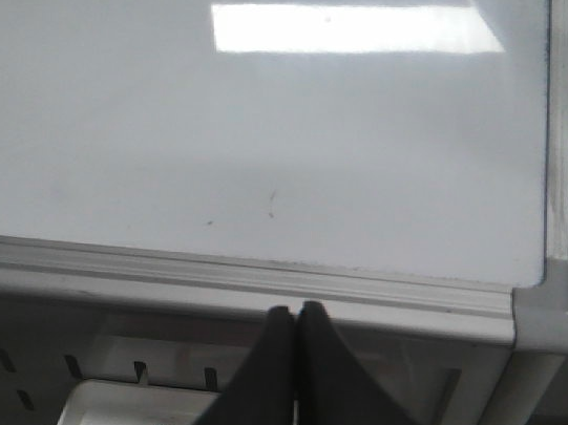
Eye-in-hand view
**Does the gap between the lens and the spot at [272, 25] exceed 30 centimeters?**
no

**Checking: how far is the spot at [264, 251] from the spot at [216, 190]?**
As the crow flies, the spot at [264, 251] to the spot at [216, 190] is 2.9 centimeters.

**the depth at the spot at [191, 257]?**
The spot at [191, 257] has a depth from the camera of 18.6 centimeters.

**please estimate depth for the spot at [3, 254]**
Measured from the camera, the spot at [3, 254] is 18.8 centimeters away.

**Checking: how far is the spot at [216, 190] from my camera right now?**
From the viewpoint of this photo, the spot at [216, 190] is 19.2 centimeters away.

